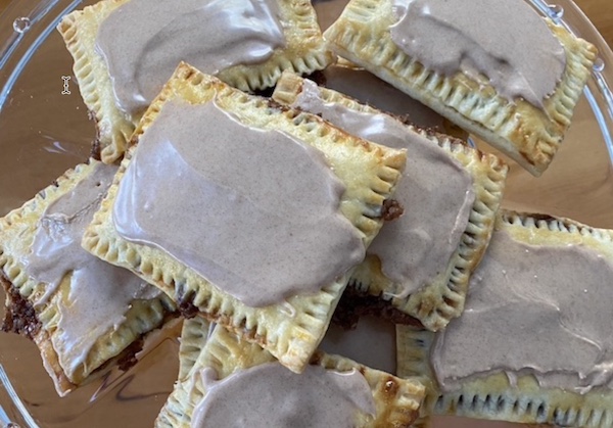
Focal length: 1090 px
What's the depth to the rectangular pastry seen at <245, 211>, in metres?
0.409

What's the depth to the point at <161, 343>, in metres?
0.520

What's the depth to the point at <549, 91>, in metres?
0.471

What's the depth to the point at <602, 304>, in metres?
0.446

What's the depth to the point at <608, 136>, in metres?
0.543

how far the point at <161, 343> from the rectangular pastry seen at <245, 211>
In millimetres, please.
135

